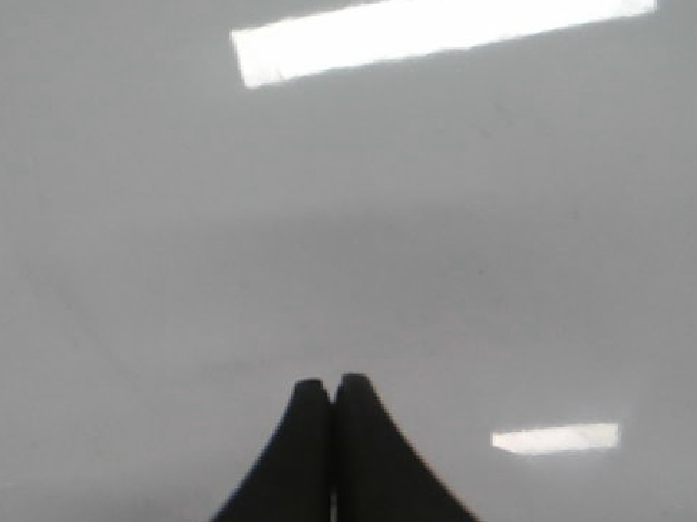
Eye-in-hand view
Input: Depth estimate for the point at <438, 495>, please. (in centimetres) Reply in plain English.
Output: 8 centimeters, roughly.
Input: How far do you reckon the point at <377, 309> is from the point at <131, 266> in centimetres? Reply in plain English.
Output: It's about 6 centimeters.
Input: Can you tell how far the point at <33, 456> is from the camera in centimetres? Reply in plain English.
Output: Maybe 18 centimeters.
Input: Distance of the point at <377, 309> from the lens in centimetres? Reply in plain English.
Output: About 17 centimeters from the camera.
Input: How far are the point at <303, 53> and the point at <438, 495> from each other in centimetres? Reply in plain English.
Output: My estimate is 12 centimeters.
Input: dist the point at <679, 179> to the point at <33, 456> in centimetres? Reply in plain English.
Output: They're about 17 centimeters apart.
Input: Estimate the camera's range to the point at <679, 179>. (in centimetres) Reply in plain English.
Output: Roughly 16 centimeters.
